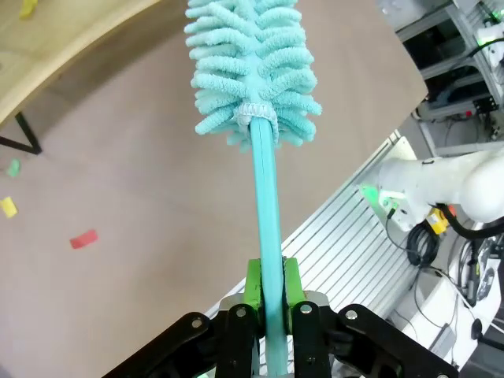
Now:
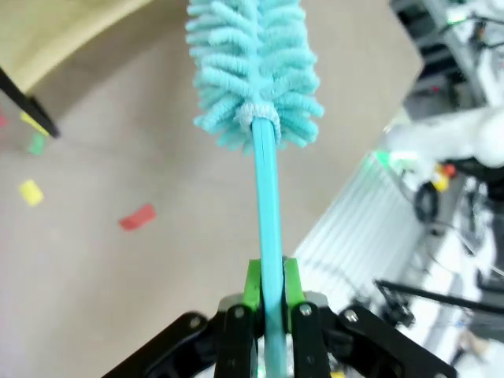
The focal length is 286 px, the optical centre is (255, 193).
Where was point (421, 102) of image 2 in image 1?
[452, 127]
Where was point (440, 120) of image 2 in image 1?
[437, 158]
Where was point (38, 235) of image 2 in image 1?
[11, 241]
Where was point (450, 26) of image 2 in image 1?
[481, 47]
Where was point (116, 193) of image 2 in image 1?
[67, 216]
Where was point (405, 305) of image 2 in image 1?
hidden
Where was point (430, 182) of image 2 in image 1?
[427, 222]
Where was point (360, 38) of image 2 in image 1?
[342, 67]
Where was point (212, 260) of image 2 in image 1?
[144, 284]
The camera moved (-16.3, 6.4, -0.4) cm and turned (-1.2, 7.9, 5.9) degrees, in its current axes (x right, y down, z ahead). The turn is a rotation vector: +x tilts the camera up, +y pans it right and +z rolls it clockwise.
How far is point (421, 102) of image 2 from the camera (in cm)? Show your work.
In image 1: (452, 127)
Lens distortion: too large to triangulate
Depth ≈ 216.1 cm
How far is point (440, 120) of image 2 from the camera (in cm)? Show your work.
In image 1: (437, 158)
Lens distortion: too large to triangulate
Depth ≈ 65.3 cm
